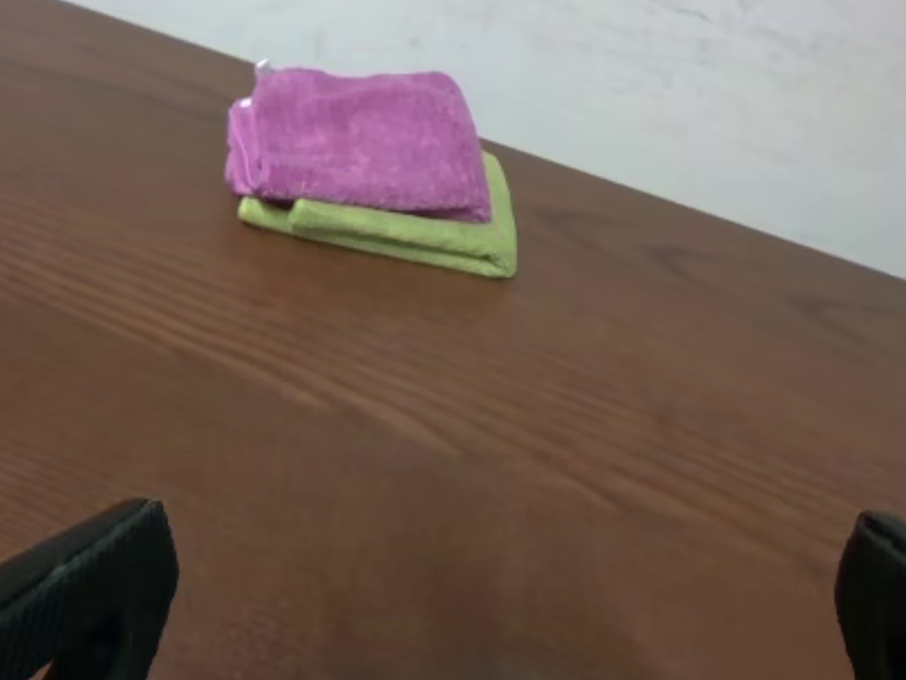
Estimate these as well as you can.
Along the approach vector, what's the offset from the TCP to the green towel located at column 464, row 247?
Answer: 33.5 cm.
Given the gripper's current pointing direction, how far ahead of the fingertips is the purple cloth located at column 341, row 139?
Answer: 36.3 cm more.
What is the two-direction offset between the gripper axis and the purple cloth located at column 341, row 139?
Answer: It's 9.7 cm to the left and 4.2 cm down.
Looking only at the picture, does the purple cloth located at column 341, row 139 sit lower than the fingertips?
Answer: No.
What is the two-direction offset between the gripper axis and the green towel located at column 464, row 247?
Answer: To line the gripper up with the green towel located at column 464, row 247 in its own frame, it should move 2.3 cm to the left and 10.1 cm down.
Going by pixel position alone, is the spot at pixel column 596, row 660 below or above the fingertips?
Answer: In the shot, the spot at pixel column 596, row 660 is below the fingertips.
